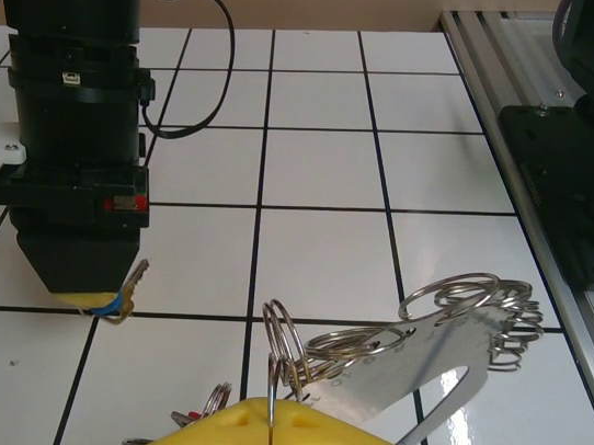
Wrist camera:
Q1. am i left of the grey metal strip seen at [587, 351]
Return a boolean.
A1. True

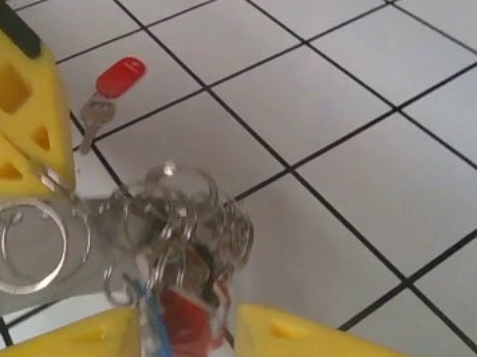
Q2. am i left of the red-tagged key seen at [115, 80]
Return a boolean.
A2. False

